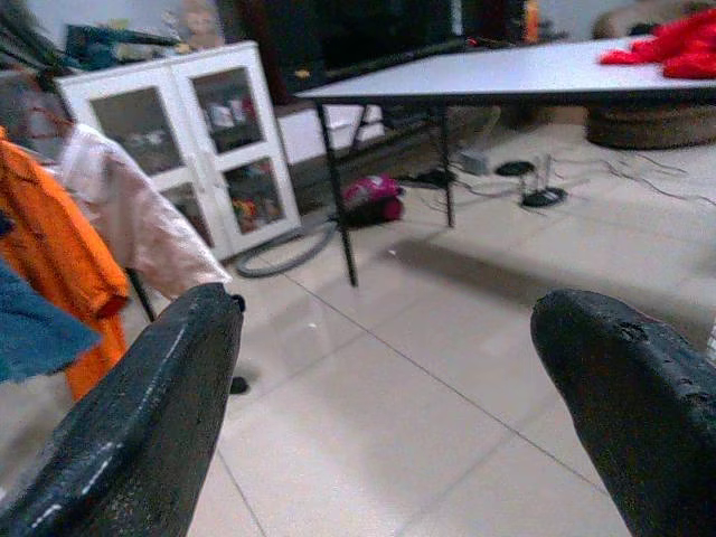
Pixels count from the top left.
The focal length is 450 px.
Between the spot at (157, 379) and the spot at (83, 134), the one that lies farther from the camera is the spot at (83, 134).
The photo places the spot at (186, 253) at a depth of 97.4 centimetres.
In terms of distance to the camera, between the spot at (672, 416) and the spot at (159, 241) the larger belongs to the spot at (159, 241).
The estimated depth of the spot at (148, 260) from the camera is 102.6 centimetres.
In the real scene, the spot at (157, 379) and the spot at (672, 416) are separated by 7.2 centimetres, point to point.
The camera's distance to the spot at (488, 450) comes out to 96.4 centimetres.
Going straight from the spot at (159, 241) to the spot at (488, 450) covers 83.4 centimetres.
